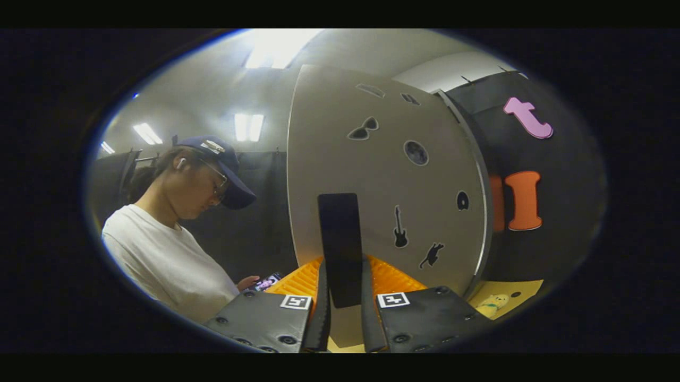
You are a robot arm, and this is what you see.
how about the spot at (336, 230), is it farther than 7.2 cm from the camera

Yes

which one is more distant the spot at (344, 207) or the spot at (322, 166)

The spot at (322, 166)

The spot at (342, 261) is how far from the camera?

12.8 cm

Find the distance between the spot at (342, 261) and the spot at (322, 166).

9.9 cm

In terms of depth, which comes first from the camera: the spot at (332, 177) or the spot at (342, 255)?

The spot at (342, 255)

